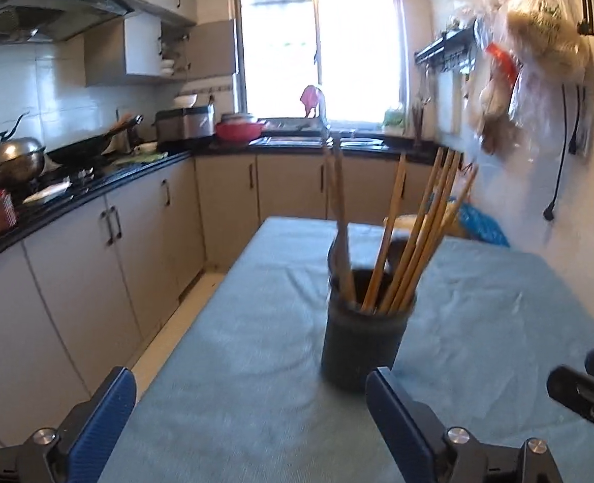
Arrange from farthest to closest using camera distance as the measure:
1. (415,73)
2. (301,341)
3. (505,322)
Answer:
(415,73) > (505,322) > (301,341)

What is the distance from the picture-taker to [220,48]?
1.835 meters

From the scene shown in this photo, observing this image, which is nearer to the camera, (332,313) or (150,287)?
(332,313)

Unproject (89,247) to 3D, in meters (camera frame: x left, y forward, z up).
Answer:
(0.683, 0.875, 0.000)

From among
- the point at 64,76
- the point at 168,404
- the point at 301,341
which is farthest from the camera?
the point at 64,76

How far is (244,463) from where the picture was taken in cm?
19.8

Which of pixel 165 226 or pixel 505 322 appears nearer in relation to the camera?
pixel 505 322

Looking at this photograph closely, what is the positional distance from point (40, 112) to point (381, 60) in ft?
6.692

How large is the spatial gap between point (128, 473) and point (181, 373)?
4.87 inches

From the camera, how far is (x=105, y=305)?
0.969 meters

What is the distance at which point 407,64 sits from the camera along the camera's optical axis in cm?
173.5

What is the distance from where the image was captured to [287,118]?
211.3 cm

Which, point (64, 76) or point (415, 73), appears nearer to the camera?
point (64, 76)

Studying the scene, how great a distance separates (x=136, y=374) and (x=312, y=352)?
43.96 inches

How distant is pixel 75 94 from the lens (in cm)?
123.2

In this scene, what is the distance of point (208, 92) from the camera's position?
198.3 centimetres

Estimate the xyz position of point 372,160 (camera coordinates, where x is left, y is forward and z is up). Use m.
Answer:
(-0.384, 1.513, 0.409)

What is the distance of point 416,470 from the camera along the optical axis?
6.4cm

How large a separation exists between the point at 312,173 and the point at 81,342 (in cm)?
129.6

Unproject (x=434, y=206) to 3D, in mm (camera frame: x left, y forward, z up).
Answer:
(-119, 251, 33)

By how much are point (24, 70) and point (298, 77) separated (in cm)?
170.4

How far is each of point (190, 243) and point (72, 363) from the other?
3.250 ft

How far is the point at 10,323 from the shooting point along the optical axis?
1.756ft
